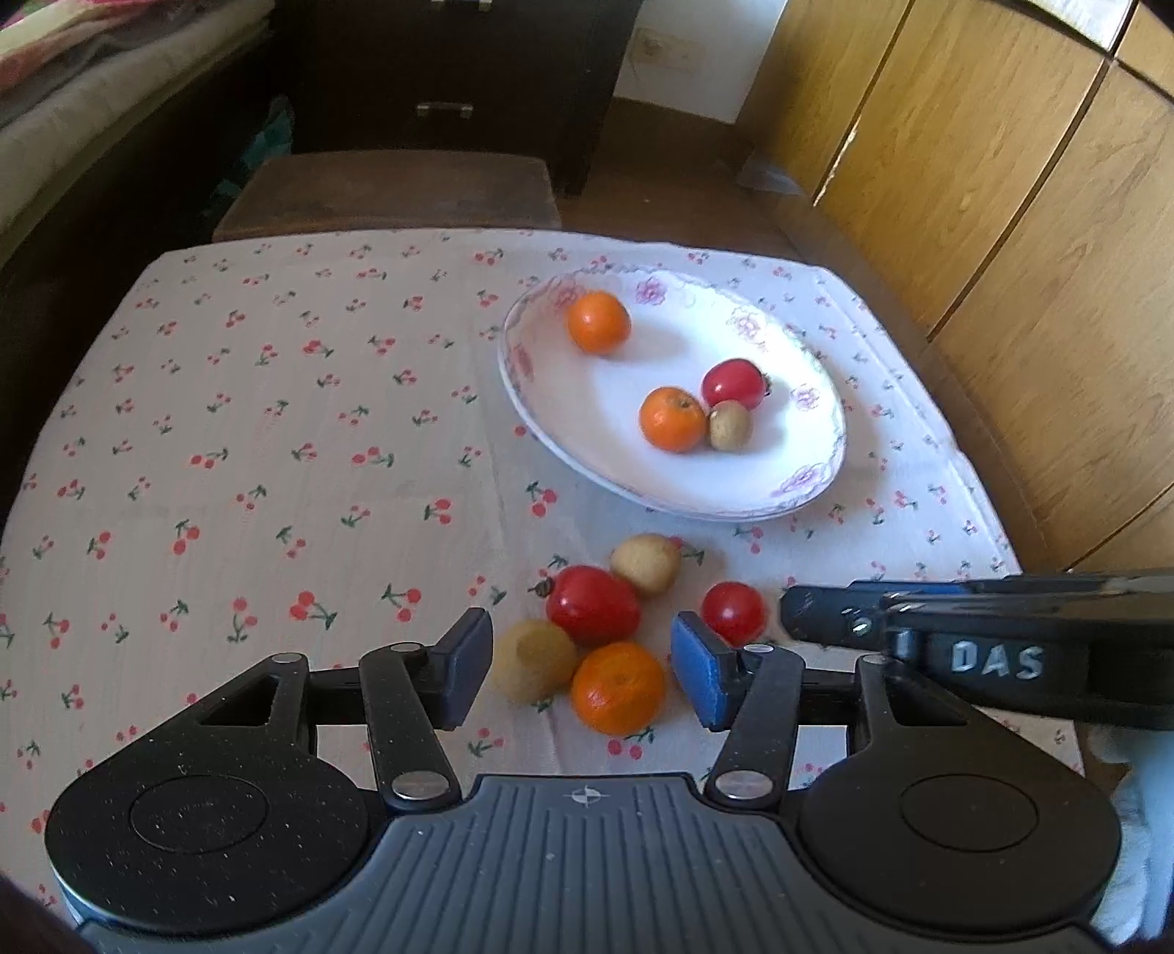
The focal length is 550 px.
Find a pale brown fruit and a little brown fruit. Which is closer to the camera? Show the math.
Pale brown fruit: pixel (646, 563), depth: about 21.5 cm
Little brown fruit: pixel (728, 424), depth: about 26.0 cm
Compare the depths: 21.5 < 26.0
Closer: pale brown fruit
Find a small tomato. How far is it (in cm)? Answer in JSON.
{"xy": [732, 611], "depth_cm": 21.0}
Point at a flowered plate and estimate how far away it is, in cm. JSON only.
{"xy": [808, 485], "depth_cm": 24.5}
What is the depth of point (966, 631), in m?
0.09
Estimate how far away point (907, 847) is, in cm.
4.4
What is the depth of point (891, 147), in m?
0.71
